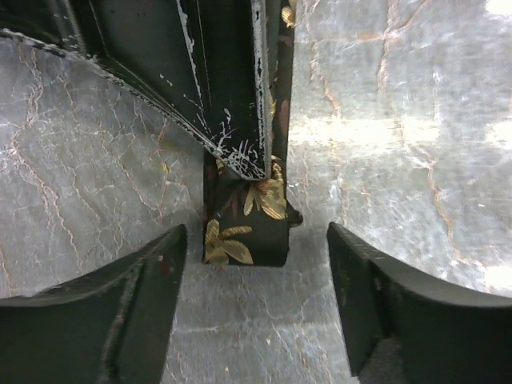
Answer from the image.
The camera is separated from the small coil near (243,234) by 5 in.
